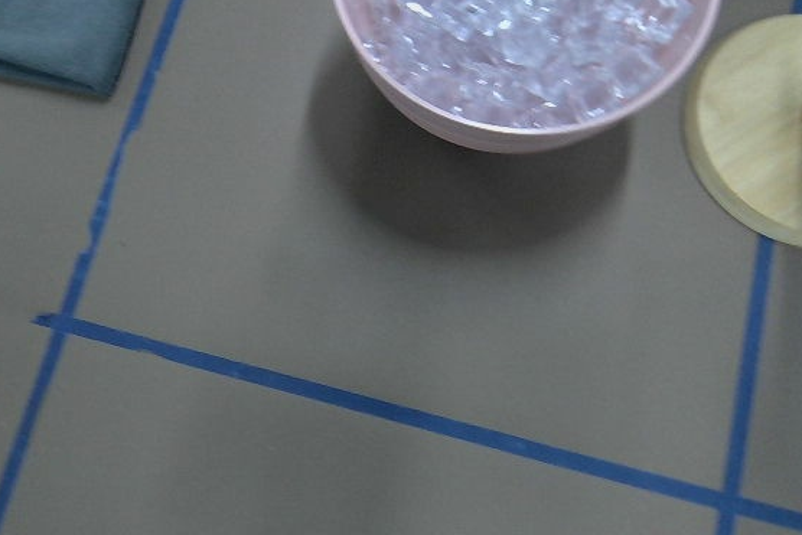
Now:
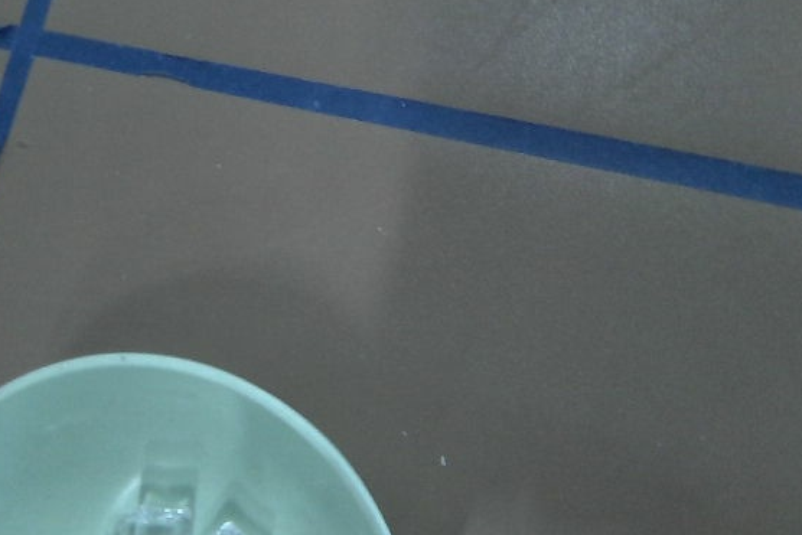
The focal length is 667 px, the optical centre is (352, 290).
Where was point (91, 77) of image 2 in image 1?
[103, 349]
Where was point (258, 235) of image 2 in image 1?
[200, 447]
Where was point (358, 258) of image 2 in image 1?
[255, 462]
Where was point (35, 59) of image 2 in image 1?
[68, 336]
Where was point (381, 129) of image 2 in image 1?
[270, 389]
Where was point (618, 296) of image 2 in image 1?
[388, 484]
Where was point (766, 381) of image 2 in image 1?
[457, 529]
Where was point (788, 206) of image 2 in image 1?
[469, 439]
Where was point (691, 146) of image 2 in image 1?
[425, 406]
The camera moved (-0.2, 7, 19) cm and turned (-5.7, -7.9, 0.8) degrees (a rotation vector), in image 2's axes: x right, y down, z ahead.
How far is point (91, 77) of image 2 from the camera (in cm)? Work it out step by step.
Same point in image 1: (103, 349)
Lens distortion: small
With the camera's turn undone = (103, 349) rotated by (5.7, 7.9, -0.8) degrees = (204, 284)
Shift in y = 284 − 77 = 207 px
Pixels from centre = 284 − 290 = -6 px
Depth = (focal length × move down − pixels from centre × move ahead) ÷ shift = (667 × 7 − (-6) × 19) ÷ 207 = (4669 − (-114)) ÷ 207 = 4783 ÷ 207 = 23.1 cm
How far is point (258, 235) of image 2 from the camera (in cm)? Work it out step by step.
Same point in image 1: (200, 447)
Lens distortion: small
With the camera's turn undone = (200, 447) rotated by (5.7, 7.9, -0.8) degrees = (298, 377)
Shift in y = 377 − 235 = 142 px
Pixels from centre = 377 − 290 = 87 px
Depth = (focal length × move down − pixels from centre × move ahead) ÷ shift = (667 × 7 − 87 × 19) ÷ 142 = (4669 − 1653) ÷ 142 = 3016 ÷ 142 = 21.2 cm
